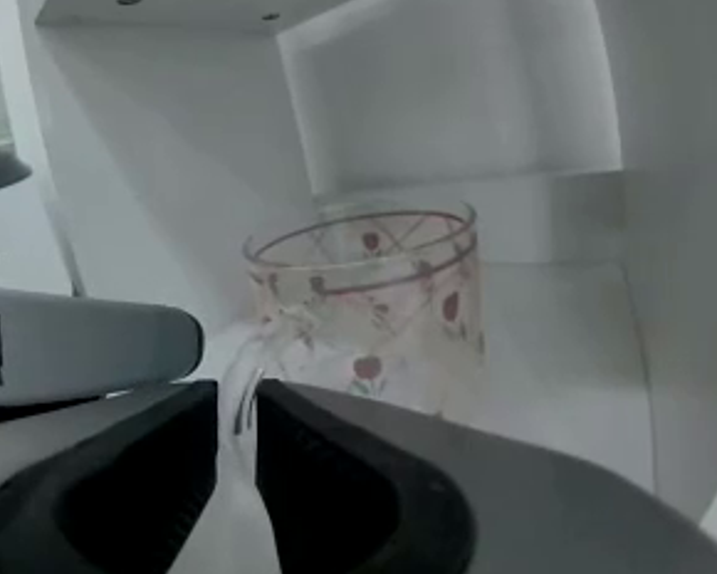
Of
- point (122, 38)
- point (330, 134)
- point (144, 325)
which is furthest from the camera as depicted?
point (330, 134)

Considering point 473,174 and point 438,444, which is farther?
point 473,174

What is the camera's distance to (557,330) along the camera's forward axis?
8.57 inches

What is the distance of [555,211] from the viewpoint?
10.64 inches

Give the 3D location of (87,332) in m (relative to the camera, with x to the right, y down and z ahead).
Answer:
(-0.075, 0.017, 0.089)

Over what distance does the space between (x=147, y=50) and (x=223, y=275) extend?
17.4 cm

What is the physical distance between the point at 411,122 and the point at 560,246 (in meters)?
0.153

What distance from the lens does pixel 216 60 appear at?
0.236 metres

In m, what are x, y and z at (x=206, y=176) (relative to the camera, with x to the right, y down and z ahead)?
(-0.107, -0.078, 0.244)

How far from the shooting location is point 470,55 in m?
0.263

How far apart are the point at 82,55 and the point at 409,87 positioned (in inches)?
10.04

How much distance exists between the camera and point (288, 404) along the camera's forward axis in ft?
0.306

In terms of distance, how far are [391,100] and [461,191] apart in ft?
0.325

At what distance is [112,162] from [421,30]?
0.261 meters

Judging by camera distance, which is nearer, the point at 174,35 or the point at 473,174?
the point at 174,35

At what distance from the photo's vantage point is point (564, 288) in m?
0.255

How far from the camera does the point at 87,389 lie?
0.089 meters

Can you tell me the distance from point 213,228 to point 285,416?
0.199 m

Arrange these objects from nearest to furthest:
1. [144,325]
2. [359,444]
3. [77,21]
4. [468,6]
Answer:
[359,444]
[144,325]
[77,21]
[468,6]

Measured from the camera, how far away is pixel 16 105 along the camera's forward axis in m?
0.821

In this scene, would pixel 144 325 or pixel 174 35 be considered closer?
pixel 144 325

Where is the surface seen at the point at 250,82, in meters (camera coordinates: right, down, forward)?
(-0.083, -0.170, 0.271)

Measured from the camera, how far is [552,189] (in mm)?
265
